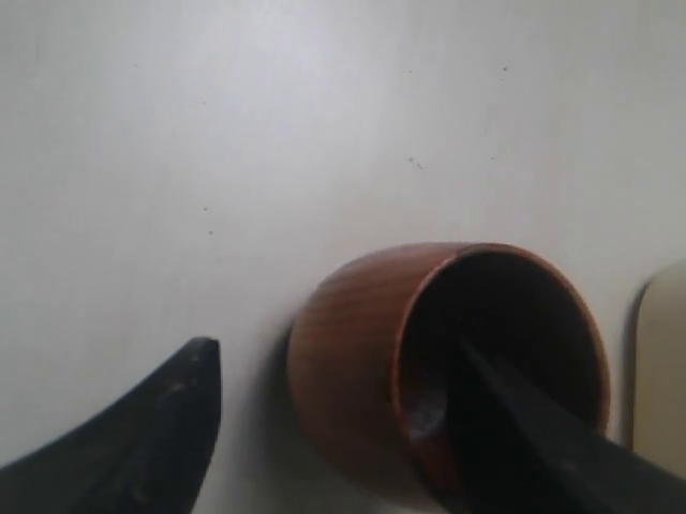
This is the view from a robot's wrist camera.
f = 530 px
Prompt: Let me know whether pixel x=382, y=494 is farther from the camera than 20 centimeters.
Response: no

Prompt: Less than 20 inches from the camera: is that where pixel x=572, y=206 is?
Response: yes

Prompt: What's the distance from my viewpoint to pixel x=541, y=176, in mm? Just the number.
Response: 250

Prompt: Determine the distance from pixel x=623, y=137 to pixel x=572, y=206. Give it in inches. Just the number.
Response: 2.3

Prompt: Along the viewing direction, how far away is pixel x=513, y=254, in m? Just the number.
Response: 0.132

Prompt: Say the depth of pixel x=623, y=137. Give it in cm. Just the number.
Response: 27.9

